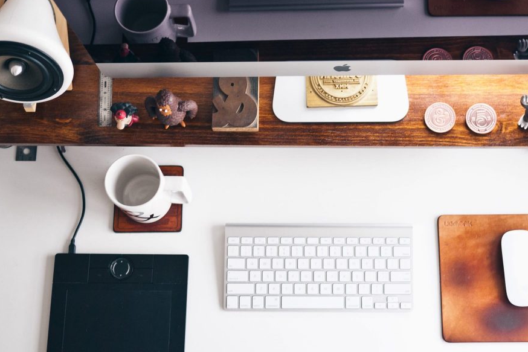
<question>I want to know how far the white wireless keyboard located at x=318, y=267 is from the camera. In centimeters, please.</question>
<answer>93.6 cm</answer>
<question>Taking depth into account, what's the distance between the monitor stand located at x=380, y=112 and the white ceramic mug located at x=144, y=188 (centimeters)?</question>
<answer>37.1 cm</answer>
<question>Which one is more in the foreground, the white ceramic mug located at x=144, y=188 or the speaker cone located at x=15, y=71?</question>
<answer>the speaker cone</answer>
